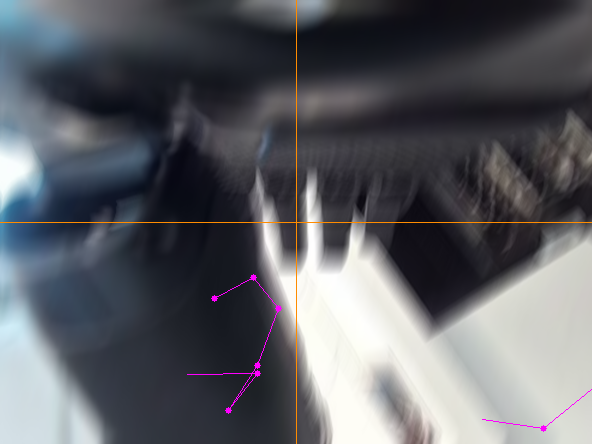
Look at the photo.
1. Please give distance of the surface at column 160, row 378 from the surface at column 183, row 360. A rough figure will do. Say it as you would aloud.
Four millimetres
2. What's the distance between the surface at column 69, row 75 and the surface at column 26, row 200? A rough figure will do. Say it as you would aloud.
Twenty millimetres
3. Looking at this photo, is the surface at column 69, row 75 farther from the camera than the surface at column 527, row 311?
No
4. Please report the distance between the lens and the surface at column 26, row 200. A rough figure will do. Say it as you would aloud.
Fifty-five millimetres
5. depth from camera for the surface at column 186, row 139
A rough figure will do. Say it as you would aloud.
Fifty-eight millimetres
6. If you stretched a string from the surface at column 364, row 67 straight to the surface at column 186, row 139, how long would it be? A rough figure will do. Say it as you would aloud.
Twenty-nine millimetres
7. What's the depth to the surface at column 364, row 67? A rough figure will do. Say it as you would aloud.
Forty-nine millimetres
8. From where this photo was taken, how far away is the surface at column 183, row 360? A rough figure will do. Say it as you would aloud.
Fifty-six millimetres
